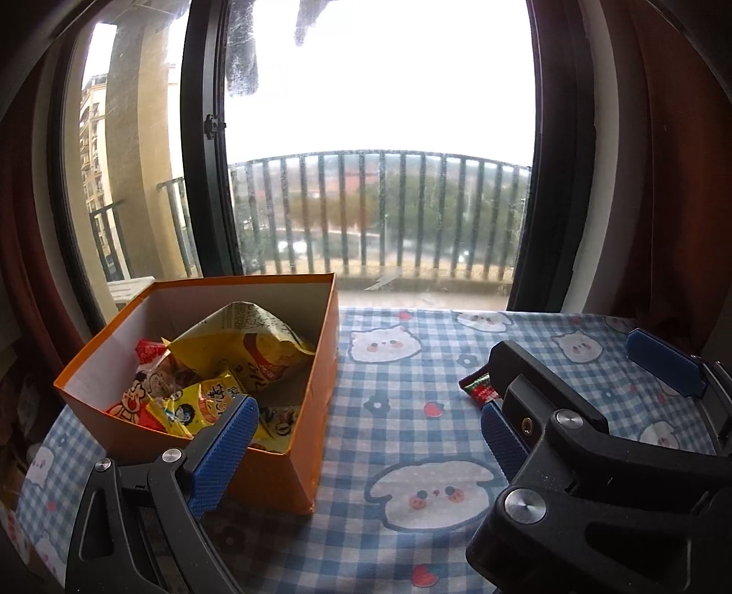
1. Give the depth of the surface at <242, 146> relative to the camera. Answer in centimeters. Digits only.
48.4
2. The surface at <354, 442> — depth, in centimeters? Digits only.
25.3
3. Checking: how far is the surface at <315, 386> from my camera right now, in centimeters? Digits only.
19.4
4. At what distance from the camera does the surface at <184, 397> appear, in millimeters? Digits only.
198
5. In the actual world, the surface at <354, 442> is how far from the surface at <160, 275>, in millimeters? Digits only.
2409
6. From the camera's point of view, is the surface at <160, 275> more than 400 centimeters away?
no
